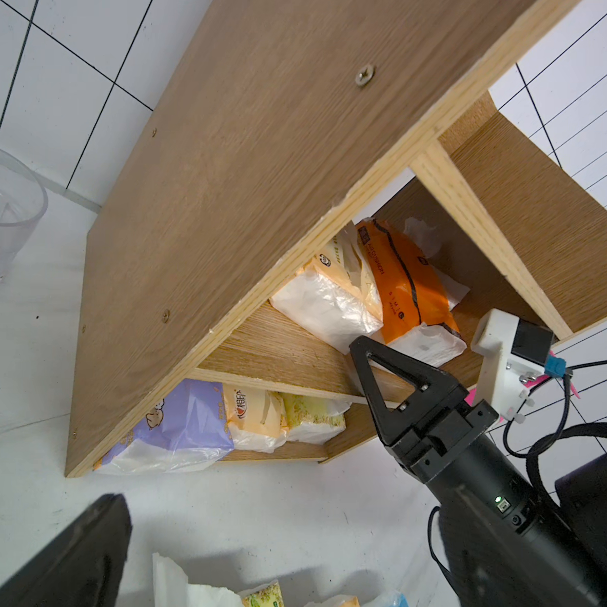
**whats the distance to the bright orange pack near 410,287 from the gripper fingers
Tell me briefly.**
The distance separating the bright orange pack near 410,287 from the fingertips is 28.6 cm.

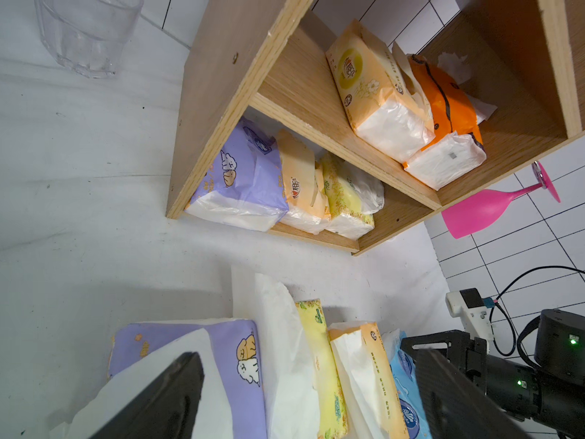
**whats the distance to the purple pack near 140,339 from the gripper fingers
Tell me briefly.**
The distance separating the purple pack near 140,339 from the fingertips is 12.5 cm.

